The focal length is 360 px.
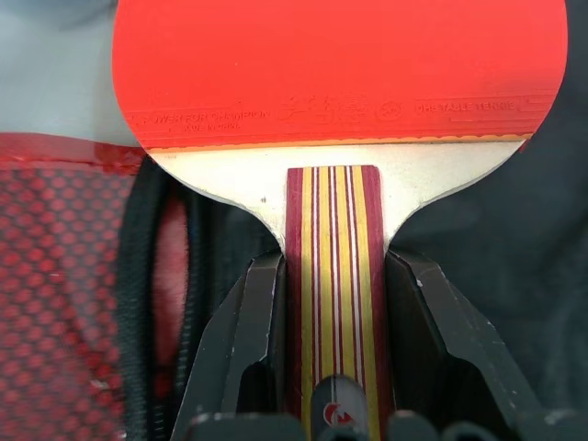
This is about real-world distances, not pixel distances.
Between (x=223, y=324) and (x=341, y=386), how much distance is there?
0.030 meters

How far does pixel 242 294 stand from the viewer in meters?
0.073

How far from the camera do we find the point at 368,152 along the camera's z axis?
0.323 ft

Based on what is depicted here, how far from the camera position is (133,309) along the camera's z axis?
99 millimetres

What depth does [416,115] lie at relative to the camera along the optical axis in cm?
10.0

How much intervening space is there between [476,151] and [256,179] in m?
0.060

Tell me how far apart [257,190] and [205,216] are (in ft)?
0.083

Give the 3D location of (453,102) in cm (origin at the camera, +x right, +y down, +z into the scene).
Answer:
(4.6, -3.3, 10.0)

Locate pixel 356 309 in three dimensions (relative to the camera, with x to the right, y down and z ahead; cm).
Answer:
(1.5, 2.0, 8.2)

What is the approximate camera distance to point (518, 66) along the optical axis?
0.101 m

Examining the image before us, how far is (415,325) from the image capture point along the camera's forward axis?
0.069 meters

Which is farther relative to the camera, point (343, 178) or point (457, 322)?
point (343, 178)

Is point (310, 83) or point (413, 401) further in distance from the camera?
point (310, 83)

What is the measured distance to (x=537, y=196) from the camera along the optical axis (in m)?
0.112

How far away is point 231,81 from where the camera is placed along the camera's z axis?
105 mm

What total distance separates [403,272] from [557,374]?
2.22 inches

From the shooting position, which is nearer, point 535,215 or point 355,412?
point 355,412

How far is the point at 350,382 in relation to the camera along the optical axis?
77 mm

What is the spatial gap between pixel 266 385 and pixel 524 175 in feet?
0.345

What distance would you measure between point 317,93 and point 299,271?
51 millimetres

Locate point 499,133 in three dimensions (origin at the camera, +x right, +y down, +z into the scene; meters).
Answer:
(0.058, -0.024, 0.099)
